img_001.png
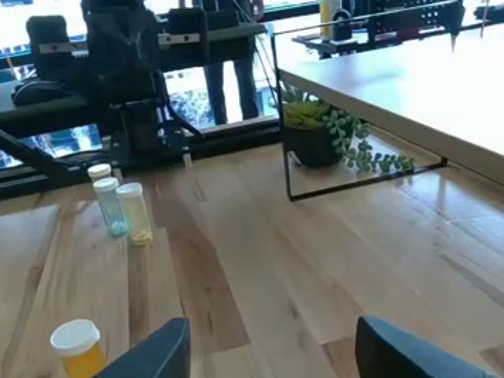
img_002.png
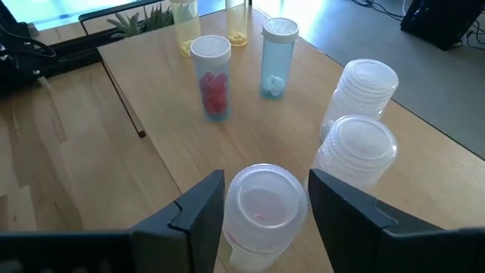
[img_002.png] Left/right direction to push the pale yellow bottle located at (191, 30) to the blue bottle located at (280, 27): right.
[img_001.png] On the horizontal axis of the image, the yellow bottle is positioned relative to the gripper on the left.
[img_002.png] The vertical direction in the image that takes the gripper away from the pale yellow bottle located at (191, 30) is down.
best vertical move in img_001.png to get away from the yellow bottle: up
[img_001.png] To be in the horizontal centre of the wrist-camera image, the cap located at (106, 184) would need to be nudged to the right.
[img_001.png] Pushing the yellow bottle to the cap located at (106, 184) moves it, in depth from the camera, farther
